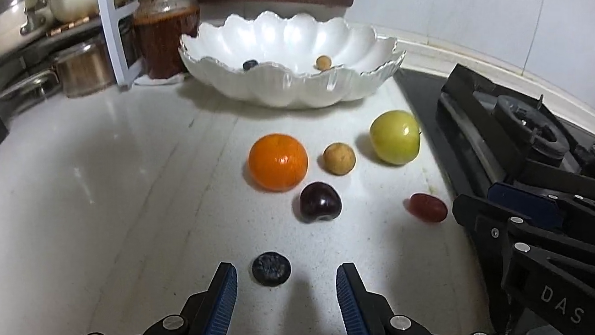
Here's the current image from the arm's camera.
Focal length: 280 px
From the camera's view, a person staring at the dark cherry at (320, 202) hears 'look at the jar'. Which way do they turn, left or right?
Left.

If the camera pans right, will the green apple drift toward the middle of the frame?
Yes.

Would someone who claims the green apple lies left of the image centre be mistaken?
Yes.

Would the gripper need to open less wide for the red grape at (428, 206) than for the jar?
Yes.

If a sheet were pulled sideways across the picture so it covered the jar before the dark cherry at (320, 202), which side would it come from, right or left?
Left.

